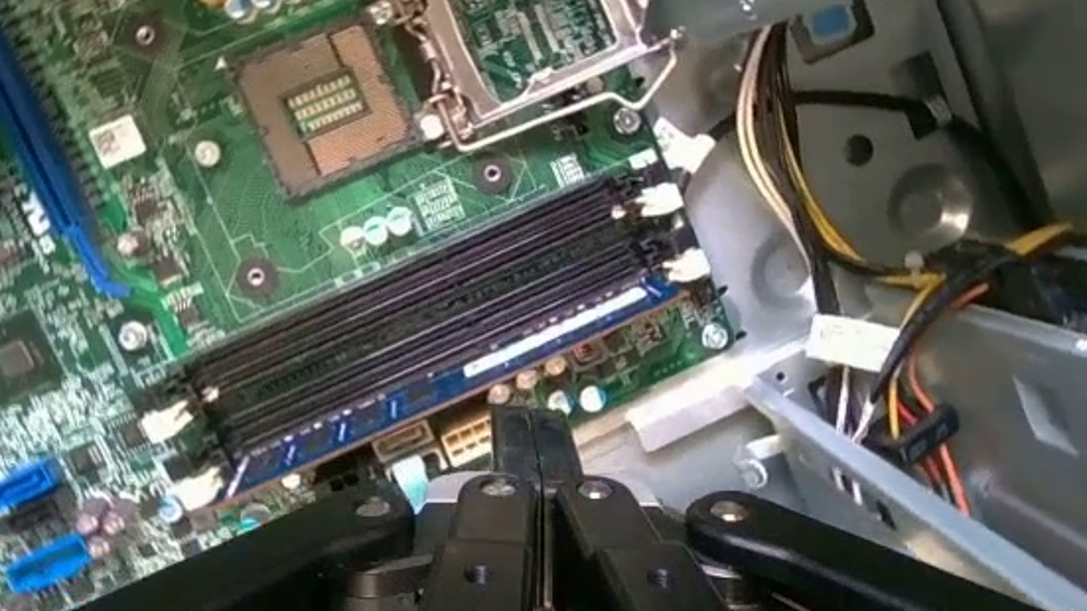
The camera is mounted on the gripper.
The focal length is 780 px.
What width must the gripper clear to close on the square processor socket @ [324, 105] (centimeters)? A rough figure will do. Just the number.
4
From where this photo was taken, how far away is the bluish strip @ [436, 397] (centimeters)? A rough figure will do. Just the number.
21
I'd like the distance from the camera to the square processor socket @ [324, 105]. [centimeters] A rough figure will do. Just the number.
22
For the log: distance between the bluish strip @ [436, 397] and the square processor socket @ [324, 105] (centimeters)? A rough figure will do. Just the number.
9
